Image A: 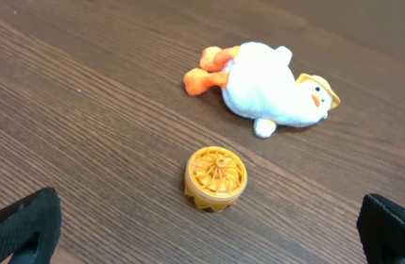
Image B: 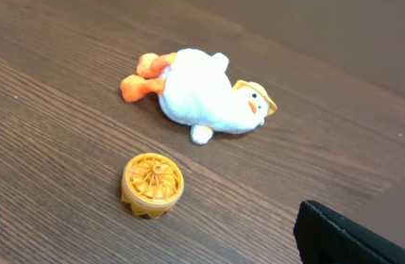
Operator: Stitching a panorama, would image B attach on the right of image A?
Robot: yes
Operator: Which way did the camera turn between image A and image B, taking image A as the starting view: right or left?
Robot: right
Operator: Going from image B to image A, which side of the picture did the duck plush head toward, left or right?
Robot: right
